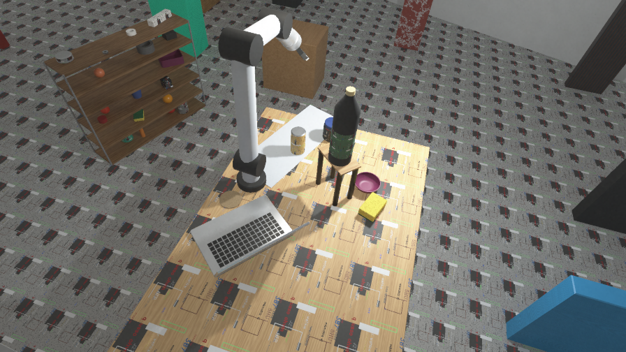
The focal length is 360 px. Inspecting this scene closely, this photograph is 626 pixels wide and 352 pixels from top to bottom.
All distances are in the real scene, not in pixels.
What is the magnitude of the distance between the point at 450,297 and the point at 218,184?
1.412 meters

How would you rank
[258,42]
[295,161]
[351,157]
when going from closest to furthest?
[258,42] < [351,157] < [295,161]

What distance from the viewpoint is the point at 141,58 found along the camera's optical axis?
232.1 cm

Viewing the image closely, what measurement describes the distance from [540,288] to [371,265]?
1.368 meters

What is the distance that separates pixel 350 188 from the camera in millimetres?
1432

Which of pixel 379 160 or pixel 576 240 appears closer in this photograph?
pixel 379 160

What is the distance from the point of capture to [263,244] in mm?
1308

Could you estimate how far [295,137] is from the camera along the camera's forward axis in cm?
154.5

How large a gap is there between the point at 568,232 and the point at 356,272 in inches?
72.18

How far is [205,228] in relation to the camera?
133.7 centimetres

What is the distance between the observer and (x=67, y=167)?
2.430m

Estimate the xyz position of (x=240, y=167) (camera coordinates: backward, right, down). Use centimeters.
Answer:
(-138.8, -28.2, -3.4)

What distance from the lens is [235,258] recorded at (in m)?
1.263

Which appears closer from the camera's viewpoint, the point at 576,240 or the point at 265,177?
the point at 265,177

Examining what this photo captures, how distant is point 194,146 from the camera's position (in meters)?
2.630

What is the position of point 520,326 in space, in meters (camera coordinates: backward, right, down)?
(-1.742, 1.016, 0.736)

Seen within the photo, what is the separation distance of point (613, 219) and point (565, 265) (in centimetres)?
48.8
